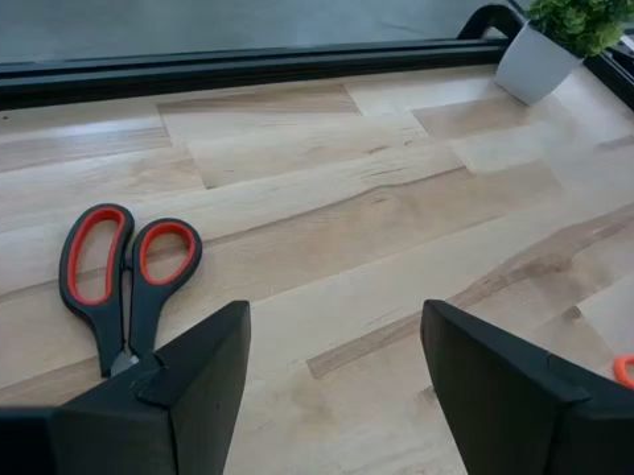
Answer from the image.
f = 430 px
If you ran a tape measure from the lens to each object, which of the small green potted plant at (575, 27) or the red-and-black scissors at (102, 310) would give the larger reading?
Answer: the small green potted plant
Counting everything to the gripper's left as seen by the camera, is the small green potted plant at (575, 27) one of the things counted?
Answer: no
If a detector's box slid from the red-and-black scissors at (102, 310) onto the small green potted plant at (575, 27) by mistake, did it slide left or right?
Answer: right
If you cut the photo in half but wanted to keep the red-and-black scissors at (102, 310), which half would you keep, left or right?
Answer: left
